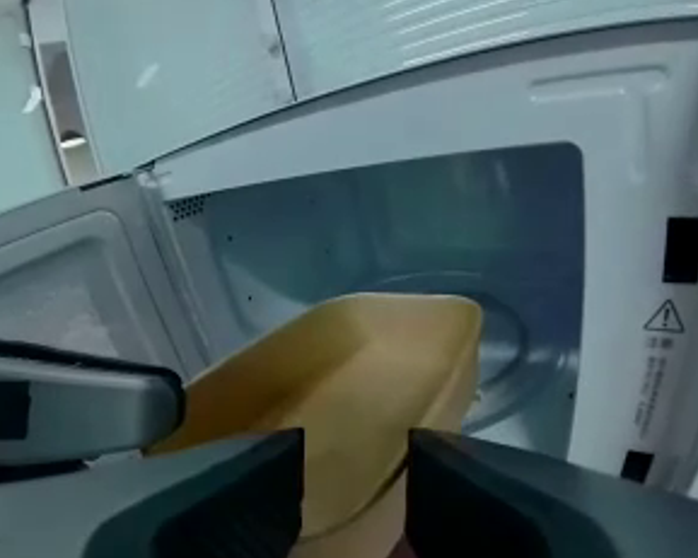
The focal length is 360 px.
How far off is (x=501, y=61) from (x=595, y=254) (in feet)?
0.239

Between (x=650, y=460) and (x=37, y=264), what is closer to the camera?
(x=650, y=460)

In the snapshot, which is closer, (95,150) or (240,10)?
(240,10)

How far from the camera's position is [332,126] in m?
0.150

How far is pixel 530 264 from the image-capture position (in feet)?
1.270

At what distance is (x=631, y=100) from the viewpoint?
8.4cm

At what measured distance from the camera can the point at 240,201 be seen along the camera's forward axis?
0.340m

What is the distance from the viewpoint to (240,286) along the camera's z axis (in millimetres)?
357

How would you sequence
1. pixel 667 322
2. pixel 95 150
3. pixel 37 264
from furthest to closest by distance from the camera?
pixel 95 150
pixel 37 264
pixel 667 322

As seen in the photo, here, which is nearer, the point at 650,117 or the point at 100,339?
the point at 650,117

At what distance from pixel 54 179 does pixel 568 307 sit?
280.3cm

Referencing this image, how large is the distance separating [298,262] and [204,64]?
0.589 metres

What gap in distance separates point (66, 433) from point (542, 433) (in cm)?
24.6

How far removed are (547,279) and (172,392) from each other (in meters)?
0.383

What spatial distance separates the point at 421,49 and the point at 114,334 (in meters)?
0.485

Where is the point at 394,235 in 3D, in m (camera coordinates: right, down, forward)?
(0.061, -0.058, 0.482)

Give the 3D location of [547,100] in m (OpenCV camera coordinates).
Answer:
(0.063, -0.056, 0.098)

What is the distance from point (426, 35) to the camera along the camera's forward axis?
0.419 m

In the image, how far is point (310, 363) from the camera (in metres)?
0.193

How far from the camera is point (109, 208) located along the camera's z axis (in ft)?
0.815

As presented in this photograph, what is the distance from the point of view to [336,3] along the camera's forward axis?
0.467 m

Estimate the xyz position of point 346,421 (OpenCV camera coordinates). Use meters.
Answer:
(-0.001, 0.065, 0.161)

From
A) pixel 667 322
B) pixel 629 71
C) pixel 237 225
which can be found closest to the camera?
pixel 629 71
